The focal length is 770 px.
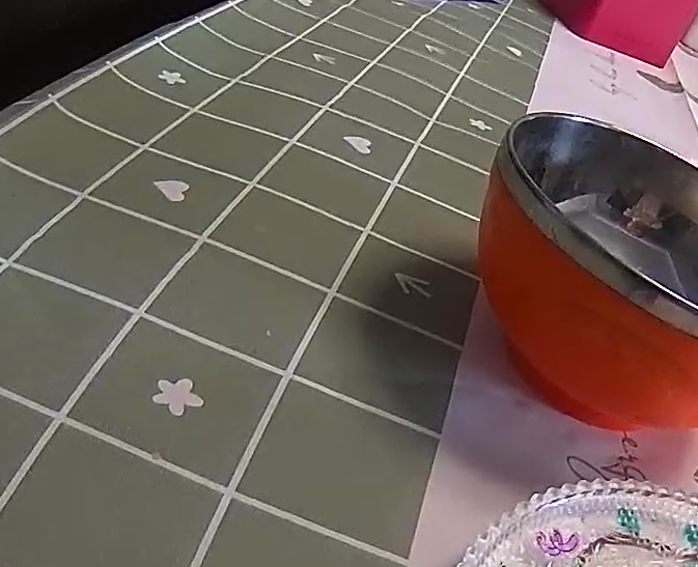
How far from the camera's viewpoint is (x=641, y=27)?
730 mm

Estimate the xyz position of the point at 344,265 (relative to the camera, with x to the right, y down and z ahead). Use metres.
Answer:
(-0.002, -0.006, 0.282)

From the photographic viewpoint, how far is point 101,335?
21.9 cm

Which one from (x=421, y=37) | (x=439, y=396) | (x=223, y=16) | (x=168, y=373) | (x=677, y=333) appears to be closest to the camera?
(x=677, y=333)

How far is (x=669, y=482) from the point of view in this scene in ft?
0.778

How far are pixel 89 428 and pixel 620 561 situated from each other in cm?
14.4

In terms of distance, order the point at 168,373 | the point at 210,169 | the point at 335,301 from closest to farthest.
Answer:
the point at 168,373 < the point at 335,301 < the point at 210,169

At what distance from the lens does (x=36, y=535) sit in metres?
0.164

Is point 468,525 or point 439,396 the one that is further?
point 439,396

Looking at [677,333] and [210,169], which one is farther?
[210,169]

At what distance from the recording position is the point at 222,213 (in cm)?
28.6

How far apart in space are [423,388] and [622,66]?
0.567 meters

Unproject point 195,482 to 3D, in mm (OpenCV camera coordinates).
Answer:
(-39, 48, 188)

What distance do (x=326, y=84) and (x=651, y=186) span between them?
0.660ft

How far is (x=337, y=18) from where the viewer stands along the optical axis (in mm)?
519

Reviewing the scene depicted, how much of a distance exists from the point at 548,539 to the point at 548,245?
80 mm

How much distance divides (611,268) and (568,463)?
0.070 metres

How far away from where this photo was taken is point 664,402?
21.3 centimetres

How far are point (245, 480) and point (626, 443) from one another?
0.133 m

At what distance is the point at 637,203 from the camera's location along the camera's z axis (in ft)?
0.900

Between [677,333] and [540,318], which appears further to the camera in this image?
[540,318]

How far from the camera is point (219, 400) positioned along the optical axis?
0.213 m

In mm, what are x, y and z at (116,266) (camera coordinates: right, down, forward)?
(-75, -8, 245)
